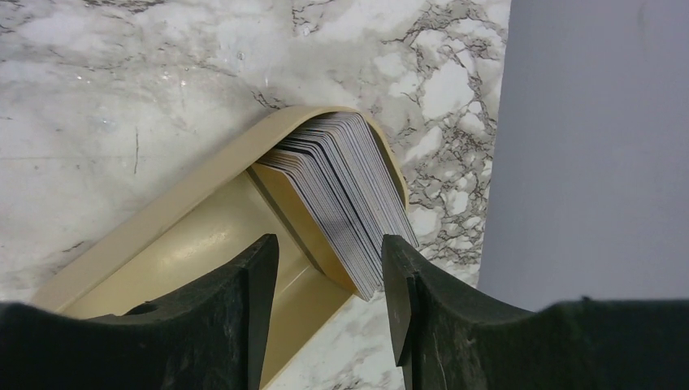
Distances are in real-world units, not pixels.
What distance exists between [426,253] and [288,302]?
135mm

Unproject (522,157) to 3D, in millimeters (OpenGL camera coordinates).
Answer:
(166, 38, -331)

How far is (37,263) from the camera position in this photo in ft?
0.483

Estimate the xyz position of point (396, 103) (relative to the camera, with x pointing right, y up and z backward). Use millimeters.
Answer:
(34, 64, -240)

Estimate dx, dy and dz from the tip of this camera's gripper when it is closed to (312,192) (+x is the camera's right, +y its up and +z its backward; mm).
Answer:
(-8, 20, -1)

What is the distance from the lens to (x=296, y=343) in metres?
0.192

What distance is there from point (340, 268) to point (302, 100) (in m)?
0.096

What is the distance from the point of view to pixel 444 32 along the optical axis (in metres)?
0.250

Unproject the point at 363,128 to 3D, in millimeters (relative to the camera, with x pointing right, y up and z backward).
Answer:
(7, 30, -155)

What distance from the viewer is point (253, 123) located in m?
0.186

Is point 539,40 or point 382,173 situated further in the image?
point 539,40

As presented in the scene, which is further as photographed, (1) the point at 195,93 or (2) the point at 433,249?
(2) the point at 433,249

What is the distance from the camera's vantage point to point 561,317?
0.116 ft

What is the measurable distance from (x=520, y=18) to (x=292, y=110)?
0.811 ft

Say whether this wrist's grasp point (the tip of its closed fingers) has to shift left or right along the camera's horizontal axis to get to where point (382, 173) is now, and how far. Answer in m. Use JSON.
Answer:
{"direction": "right", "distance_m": 0.023}

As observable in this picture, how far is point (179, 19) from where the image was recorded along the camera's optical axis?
0.508 feet

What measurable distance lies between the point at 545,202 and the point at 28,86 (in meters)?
0.361

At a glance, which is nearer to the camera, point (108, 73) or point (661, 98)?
point (108, 73)

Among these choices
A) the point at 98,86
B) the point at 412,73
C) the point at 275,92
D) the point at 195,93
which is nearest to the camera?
the point at 98,86

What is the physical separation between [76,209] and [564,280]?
36.8 cm

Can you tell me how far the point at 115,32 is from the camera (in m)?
0.143

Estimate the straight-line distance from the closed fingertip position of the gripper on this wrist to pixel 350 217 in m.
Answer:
0.019

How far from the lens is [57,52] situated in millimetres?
134

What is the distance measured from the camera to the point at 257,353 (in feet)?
0.368

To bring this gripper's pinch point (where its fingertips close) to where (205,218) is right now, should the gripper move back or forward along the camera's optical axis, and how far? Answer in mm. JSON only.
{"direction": "forward", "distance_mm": 30}

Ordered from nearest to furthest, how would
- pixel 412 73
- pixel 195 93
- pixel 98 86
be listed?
1. pixel 98 86
2. pixel 195 93
3. pixel 412 73

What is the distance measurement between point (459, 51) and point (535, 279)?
231 millimetres
